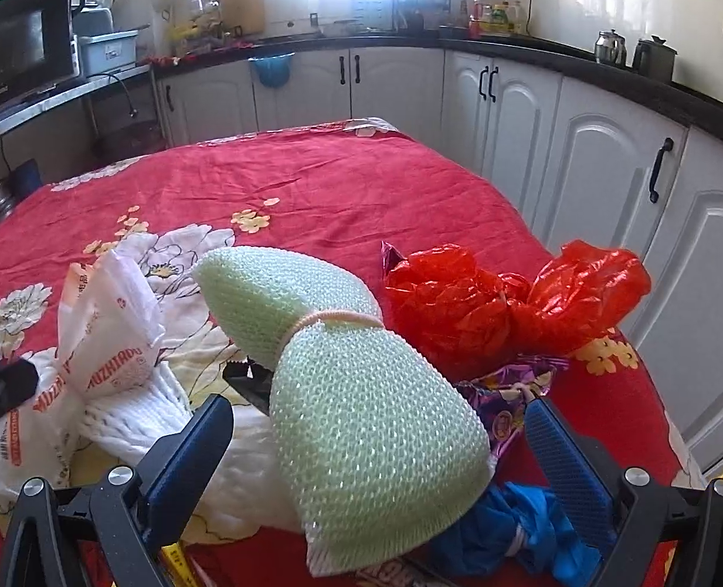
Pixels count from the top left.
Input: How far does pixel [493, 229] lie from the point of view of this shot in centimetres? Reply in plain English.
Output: 28.6cm.
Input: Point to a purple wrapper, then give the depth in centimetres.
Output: [506, 401], 14.7cm
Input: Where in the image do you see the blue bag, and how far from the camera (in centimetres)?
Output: [523, 530], 10.6cm
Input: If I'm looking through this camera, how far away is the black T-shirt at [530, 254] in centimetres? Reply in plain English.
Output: I can't tell, because I don't see any black T-shirt.
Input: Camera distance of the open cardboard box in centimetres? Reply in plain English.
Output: I can't see the open cardboard box here.
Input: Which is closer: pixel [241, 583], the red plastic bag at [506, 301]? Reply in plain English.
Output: I'd say pixel [241, 583].
